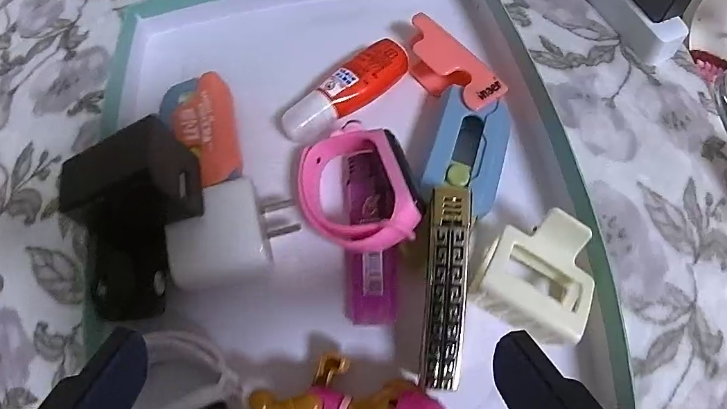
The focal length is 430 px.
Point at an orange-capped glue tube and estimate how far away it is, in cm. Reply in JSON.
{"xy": [380, 64], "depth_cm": 21.0}
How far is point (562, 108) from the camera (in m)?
0.217
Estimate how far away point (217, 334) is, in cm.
18.7
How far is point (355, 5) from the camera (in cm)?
25.6
